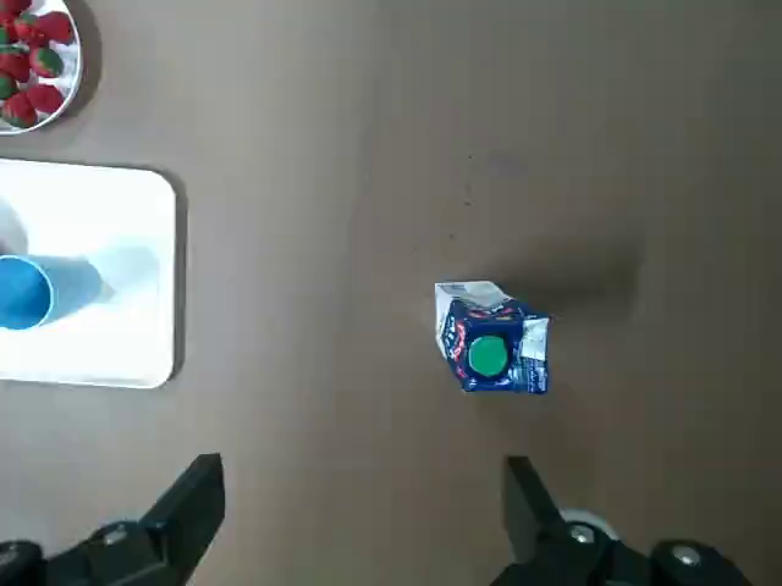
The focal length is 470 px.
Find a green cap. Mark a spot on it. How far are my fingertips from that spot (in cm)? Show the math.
Where the fingertips would meet: pixel (366, 460), depth ≈ 15.6 cm
Green cap: pixel (488, 357), depth ≈ 40.5 cm
Ahead = object depth - fingertip depth = 40.5 - 15.6 = 24.9 cm
Right of the fingertips ≈ 9.0 cm
Down from the fingertips ≈ -0.1 cm
Distance = √(ahead² + right² + down²) = √(24.9² + 9.0² + (-0.1)²) = 26.5 cm
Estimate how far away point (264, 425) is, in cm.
60.6
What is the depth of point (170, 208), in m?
0.556
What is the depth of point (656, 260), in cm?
59.1
